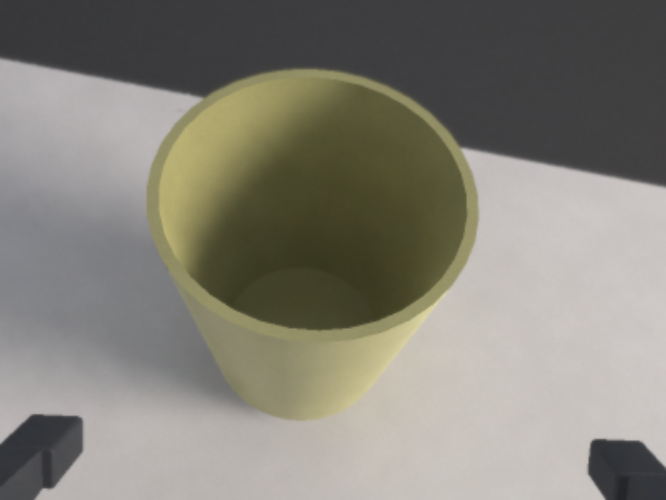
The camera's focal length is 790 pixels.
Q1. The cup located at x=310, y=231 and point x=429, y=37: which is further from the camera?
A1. Point x=429, y=37

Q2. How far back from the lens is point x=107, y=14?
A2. 1191 mm

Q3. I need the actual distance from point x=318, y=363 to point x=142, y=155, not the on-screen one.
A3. 149 mm

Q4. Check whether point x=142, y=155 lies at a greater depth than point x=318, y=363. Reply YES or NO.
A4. YES

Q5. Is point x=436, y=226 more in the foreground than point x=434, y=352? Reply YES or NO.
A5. YES

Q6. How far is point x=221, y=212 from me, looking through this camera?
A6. 240 mm

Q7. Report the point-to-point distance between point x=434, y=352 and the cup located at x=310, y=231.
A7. 60 mm

